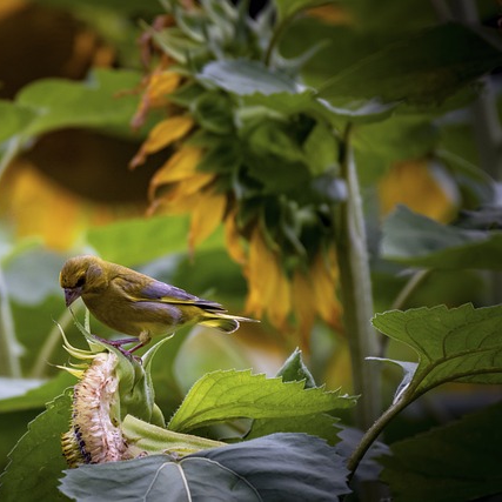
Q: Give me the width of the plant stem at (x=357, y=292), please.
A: Approx. 23 mm
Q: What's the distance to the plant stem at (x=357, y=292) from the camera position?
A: Approx. 1202 mm
